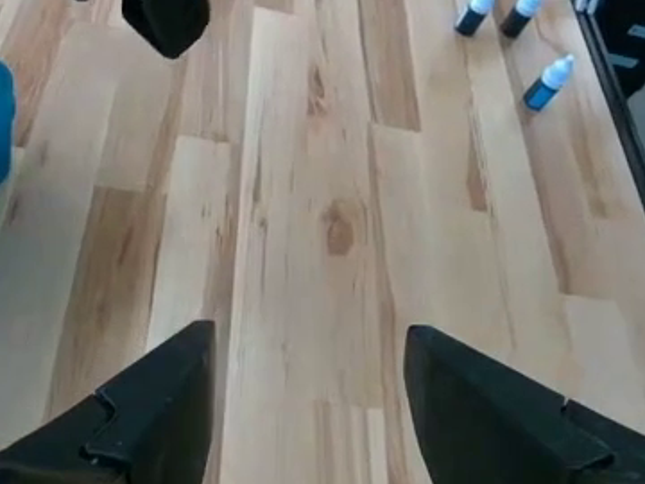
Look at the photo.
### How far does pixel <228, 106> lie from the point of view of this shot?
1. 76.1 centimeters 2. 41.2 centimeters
2

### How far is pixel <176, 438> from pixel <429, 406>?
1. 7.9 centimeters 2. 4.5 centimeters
2

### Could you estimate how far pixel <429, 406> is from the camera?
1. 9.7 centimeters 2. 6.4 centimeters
1

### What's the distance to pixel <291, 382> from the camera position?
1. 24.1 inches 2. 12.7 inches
2

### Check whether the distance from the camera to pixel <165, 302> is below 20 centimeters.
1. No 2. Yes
1

